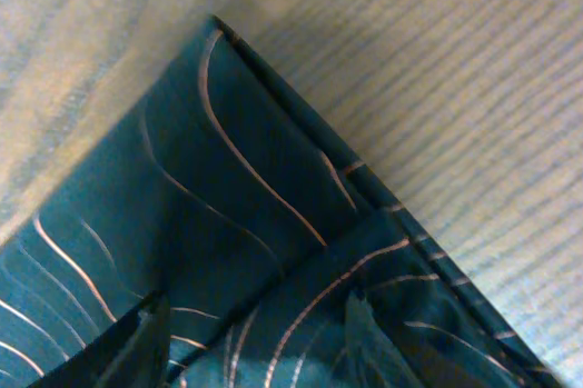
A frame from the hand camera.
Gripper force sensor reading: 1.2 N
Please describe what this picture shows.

The picture shows a dark, striped piece of fabric lying folded and creased on a wood-grained surface, with dark, blurred gripper fingertips at the lower edge.

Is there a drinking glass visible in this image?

No, there is no drinking glass visible in the image.

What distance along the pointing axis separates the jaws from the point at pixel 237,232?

0.016 m

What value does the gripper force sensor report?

The gripper force sensor reports 1.2 N.

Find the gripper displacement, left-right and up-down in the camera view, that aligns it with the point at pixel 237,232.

left: 0.005 m, up: 0.016 m

